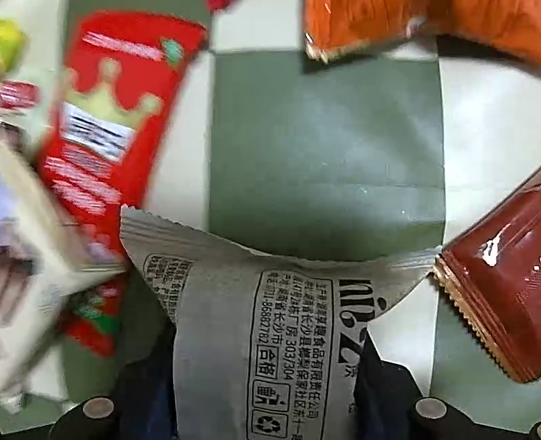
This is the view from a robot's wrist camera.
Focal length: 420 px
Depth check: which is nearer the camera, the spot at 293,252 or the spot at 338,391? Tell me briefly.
It looks like the spot at 338,391 is nearer.
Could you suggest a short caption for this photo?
Gripping a packet among colourful packages
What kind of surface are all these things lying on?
They are lying on a surface with a green and white checked pattern.
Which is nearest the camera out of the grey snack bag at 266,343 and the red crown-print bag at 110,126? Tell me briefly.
I'd say the grey snack bag.
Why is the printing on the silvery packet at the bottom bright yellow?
It isn't yellow; the printing is black.
